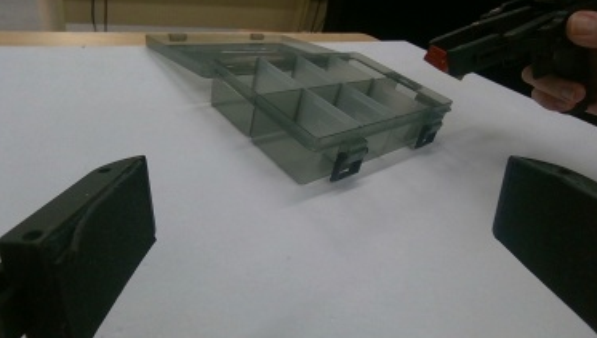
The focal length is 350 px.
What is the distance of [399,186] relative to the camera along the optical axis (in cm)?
27.7

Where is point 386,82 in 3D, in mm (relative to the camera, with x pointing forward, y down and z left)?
(361, -90, -91)

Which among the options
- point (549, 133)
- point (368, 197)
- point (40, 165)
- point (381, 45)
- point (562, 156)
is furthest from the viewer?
point (381, 45)

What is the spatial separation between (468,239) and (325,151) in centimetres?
11.7

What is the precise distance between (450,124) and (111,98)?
0.358m

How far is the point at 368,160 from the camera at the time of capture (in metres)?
0.296

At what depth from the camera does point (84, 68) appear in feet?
1.001

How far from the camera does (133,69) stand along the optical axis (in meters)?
0.327

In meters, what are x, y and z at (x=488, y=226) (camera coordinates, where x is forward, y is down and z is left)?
(0.264, 0.043, -0.142)

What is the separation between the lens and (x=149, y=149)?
237mm

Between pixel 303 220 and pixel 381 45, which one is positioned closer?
pixel 303 220

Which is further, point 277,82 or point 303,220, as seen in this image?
point 277,82

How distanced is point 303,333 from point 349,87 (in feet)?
0.706

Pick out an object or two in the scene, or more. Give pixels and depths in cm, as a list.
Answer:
- box (324, 109): 27.2 cm

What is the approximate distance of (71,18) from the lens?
4.258 feet

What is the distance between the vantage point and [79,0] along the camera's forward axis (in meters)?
1.276

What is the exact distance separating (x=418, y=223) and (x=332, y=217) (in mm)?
65

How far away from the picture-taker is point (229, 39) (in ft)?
1.458
